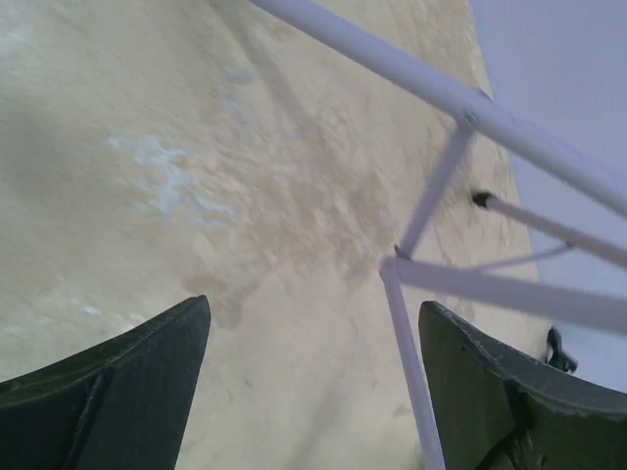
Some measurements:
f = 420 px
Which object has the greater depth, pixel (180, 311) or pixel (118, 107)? Pixel (118, 107) is further away.
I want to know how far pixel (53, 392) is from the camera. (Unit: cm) Somewhere near 7.1 centimetres.
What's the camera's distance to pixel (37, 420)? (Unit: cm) 6.3 centimetres or so.
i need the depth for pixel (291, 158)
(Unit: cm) Close to 27.5 centimetres.
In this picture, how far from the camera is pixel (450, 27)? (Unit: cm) About 38.5 centimetres from the camera.
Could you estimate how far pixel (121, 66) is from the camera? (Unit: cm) The camera is 19.8 centimetres from pixel (121, 66).
